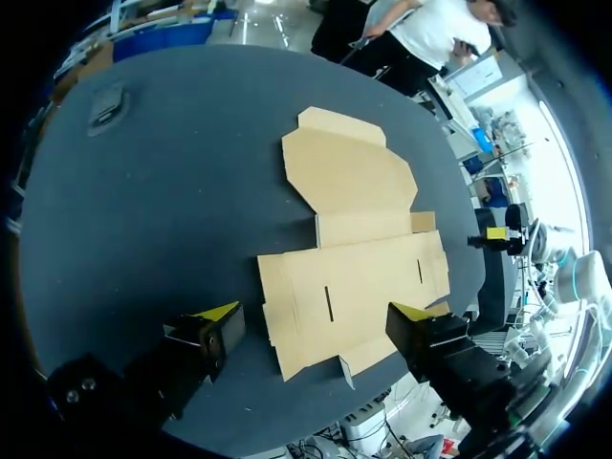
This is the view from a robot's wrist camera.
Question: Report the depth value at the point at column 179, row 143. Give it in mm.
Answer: Estimated at 184 millimetres.

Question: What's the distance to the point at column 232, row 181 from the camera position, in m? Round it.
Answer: The camera is 0.21 metres from the point at column 232, row 181.

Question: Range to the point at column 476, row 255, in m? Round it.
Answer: I'd say 0.50 metres.

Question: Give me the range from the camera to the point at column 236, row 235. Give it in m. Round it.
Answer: 0.20 metres or so.

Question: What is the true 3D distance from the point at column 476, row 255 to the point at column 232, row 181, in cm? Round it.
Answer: Just about 70 centimetres.

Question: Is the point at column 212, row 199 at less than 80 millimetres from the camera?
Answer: No.

